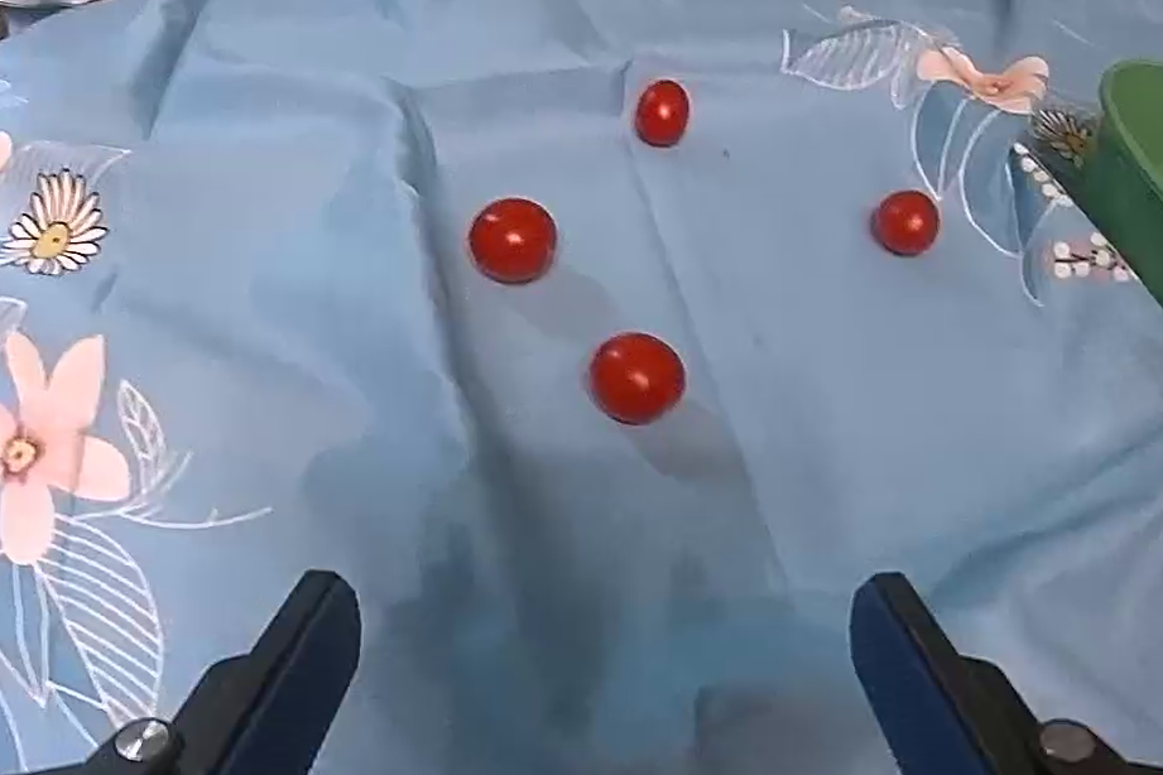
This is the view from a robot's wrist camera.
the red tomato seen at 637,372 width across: 2.9 cm
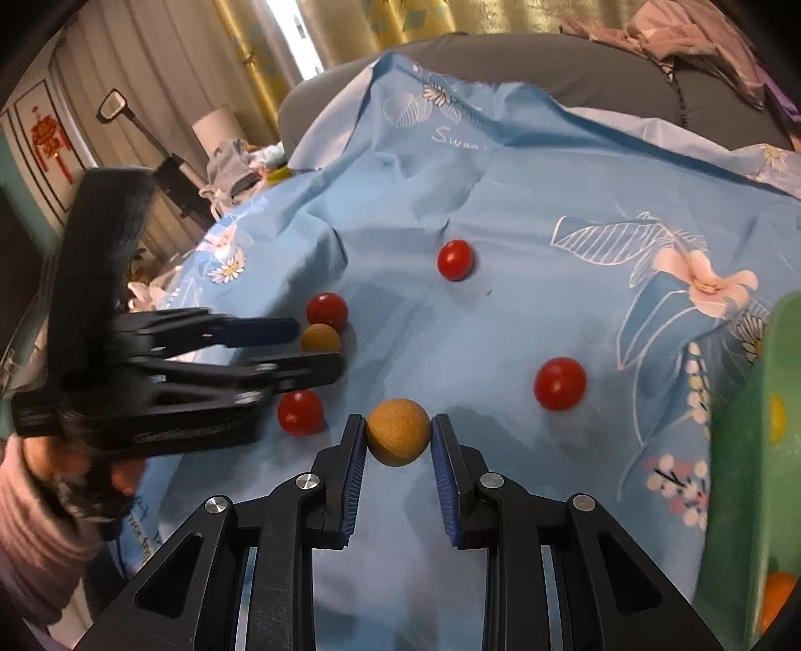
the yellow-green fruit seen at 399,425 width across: 2.3 cm
